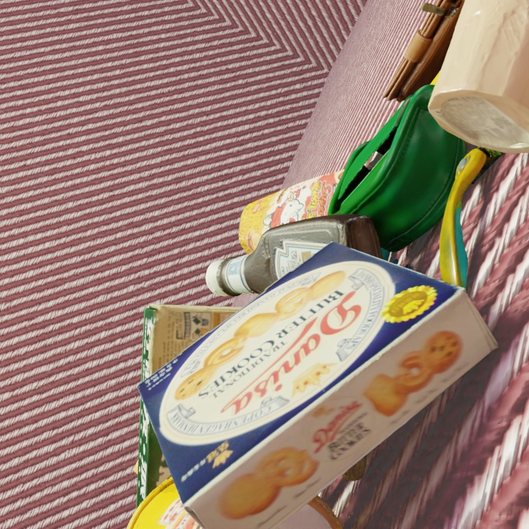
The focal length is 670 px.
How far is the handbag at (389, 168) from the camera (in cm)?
58.0
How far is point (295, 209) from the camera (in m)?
0.81
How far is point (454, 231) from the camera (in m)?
0.45
